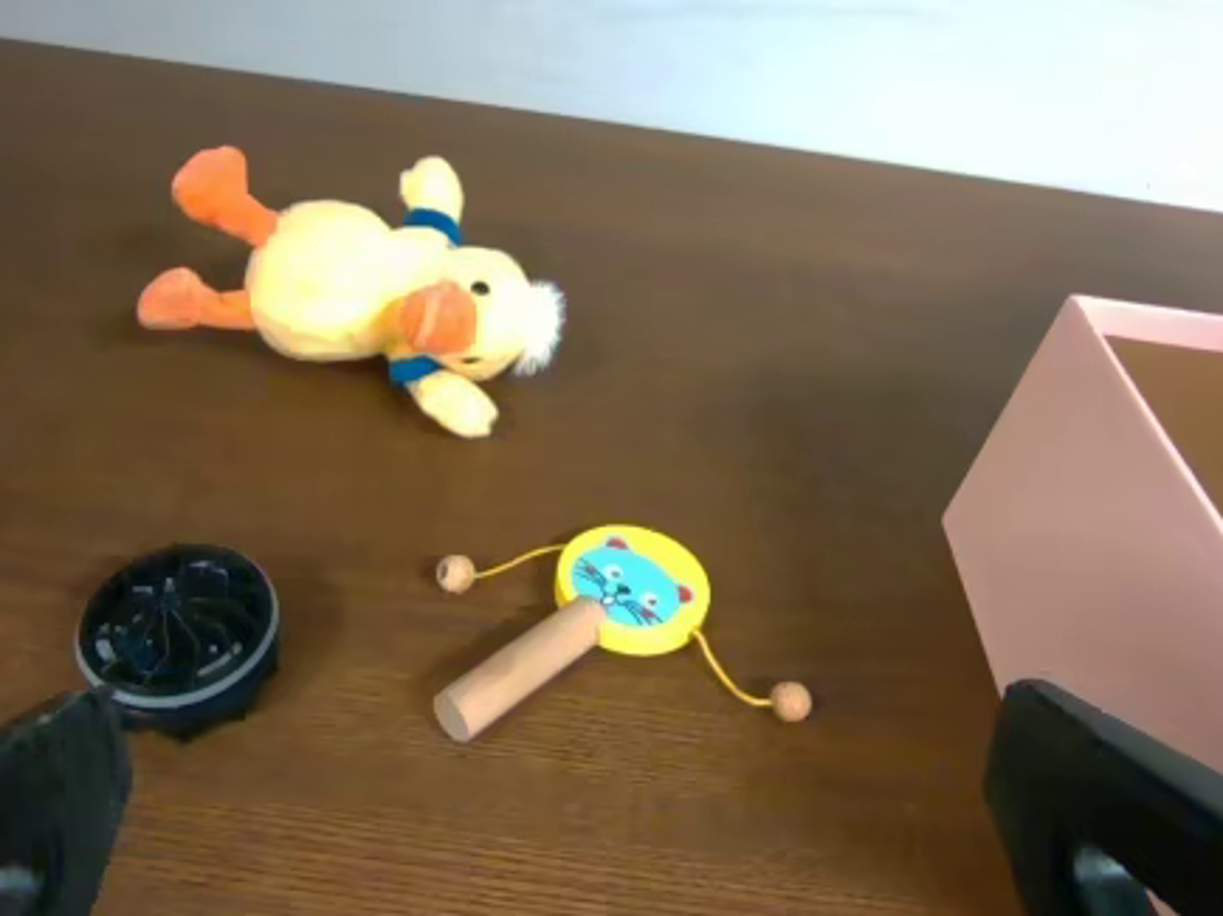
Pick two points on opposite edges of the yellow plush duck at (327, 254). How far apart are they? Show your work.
Physical size ≈ 15.4 cm
Edge pixels: (175, 202), (558, 334)
Size in pixels = √((558 − 175)² + (334 − 202)²) = 405 px
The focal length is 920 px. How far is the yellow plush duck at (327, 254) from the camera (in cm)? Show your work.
Distance = focal length × physical size ÷ size in pixels = 920 × 15.4 ÷ 405 = 35.0 cm
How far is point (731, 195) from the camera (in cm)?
53.5
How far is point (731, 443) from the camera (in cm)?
36.4
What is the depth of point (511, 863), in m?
0.228
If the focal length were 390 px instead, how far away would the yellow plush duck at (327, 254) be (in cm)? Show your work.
Distance = focal length × physical size ÷ size in pixels = 390 × 15.4 ÷ 405 = 14.8 cm
